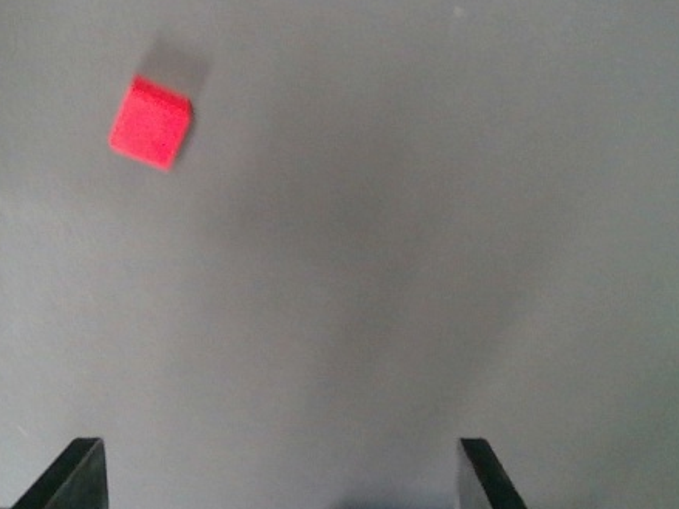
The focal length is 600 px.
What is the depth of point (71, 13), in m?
0.333
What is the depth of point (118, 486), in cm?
53.1
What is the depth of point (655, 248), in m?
0.480
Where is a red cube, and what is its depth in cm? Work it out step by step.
Position in the image: (152, 122)
Edge pixels: (120, 110), (183, 139)
Size in the image = √((183 − 120)² + (139 − 110)²) = 69 px
Actual size ≈ 3.7 cm
Depth = focal length × actual size / size in the image = 600 × 3.7 / 69 = 32.2 cm
